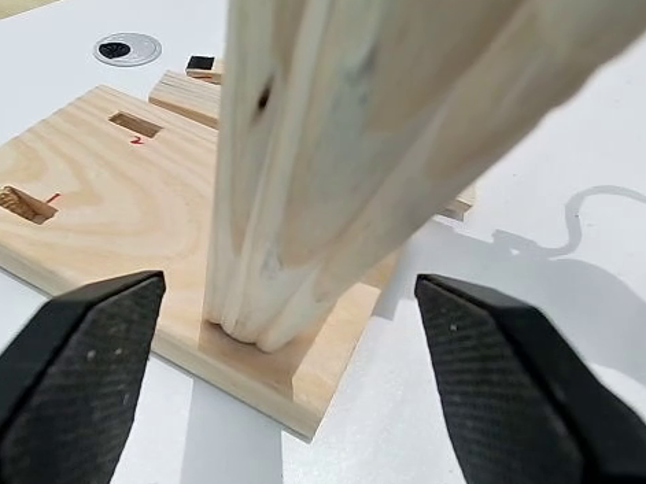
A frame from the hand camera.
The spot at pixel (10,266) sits twenty centimetres from the camera.
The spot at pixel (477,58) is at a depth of seven centimetres.
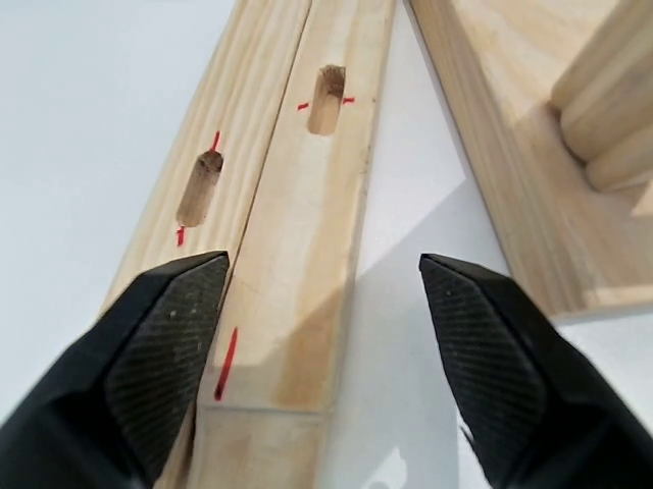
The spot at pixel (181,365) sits seven centimetres from the camera.
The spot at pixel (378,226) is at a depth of twelve centimetres.
